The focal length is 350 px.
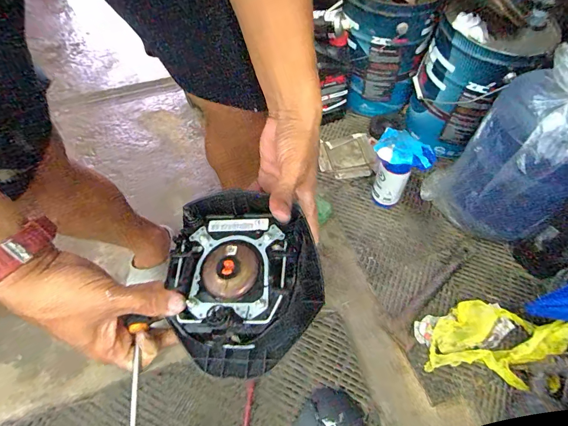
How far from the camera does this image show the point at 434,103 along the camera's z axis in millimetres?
966

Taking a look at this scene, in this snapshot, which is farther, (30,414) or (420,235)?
(420,235)

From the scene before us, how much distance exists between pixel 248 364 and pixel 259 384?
440 mm

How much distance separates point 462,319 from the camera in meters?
0.766

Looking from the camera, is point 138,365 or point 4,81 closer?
point 138,365

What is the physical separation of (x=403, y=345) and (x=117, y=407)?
2.040 ft

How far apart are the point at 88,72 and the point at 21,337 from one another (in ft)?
3.297

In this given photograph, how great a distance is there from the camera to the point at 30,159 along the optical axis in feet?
1.558

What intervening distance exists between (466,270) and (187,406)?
2.401 ft

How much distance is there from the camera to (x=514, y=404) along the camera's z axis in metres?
0.682

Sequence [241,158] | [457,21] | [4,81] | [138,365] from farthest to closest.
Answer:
[457,21], [241,158], [4,81], [138,365]

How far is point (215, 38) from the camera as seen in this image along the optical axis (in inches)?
18.97

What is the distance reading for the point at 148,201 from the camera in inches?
43.22

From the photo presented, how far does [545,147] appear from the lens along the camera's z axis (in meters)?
0.639

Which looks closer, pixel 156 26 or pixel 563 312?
pixel 156 26

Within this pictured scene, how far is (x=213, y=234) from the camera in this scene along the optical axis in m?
0.379

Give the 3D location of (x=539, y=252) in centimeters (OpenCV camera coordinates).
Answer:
(62.1, 9.5, 78.9)

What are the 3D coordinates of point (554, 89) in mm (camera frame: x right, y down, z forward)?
(535, -244, 640)

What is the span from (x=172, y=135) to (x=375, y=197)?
0.710 metres

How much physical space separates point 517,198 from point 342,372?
0.547 m

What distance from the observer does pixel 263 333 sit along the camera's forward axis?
0.329 m

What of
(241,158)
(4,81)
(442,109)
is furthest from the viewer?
(442,109)

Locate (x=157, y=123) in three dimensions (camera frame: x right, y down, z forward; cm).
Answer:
(-42.8, -30.7, 122.7)
